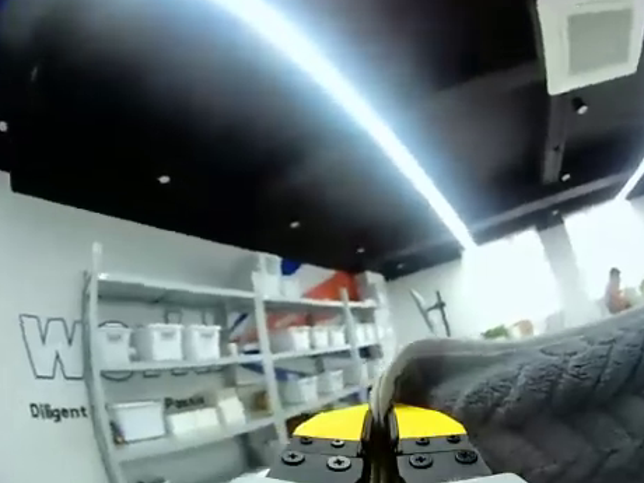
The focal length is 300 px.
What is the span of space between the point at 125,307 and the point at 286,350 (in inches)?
64.19

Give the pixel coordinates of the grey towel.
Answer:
(620, 402)

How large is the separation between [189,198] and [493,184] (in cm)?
351.9

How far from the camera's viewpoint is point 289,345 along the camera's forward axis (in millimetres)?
2865

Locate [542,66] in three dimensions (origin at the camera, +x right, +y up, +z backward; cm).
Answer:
(144.5, 131.6, -138.6)

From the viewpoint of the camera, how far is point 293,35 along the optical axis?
1.228 meters

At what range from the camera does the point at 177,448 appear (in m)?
1.483

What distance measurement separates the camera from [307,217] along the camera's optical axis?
346.2cm

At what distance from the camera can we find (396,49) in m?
1.587

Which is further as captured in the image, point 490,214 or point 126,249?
point 490,214

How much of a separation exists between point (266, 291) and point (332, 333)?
109.6 centimetres

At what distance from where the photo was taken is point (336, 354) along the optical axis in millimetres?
4091

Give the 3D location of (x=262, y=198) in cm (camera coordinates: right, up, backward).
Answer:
(-60.8, 44.2, -295.6)

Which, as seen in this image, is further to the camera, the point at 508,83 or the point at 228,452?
the point at 228,452

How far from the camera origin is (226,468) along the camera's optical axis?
82.41 inches

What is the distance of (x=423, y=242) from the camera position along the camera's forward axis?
470.4 cm

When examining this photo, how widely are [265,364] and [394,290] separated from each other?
13.609ft

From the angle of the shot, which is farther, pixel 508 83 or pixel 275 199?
pixel 275 199
